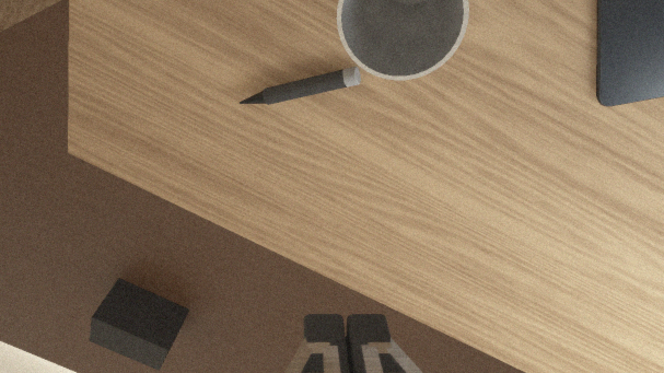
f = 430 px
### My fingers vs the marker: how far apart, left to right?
Left by 9 millimetres.

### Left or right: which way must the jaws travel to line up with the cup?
Right.

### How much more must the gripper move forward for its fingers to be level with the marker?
Roughly 339 millimetres.

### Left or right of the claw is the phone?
Right.

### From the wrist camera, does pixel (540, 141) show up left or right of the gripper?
Right.

